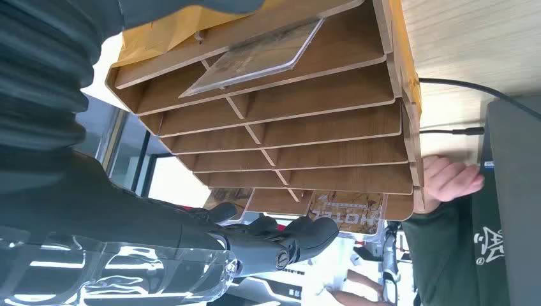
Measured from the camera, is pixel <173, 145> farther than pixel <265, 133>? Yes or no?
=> yes
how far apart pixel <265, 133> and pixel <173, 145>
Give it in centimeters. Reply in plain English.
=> Around 10.2 cm.
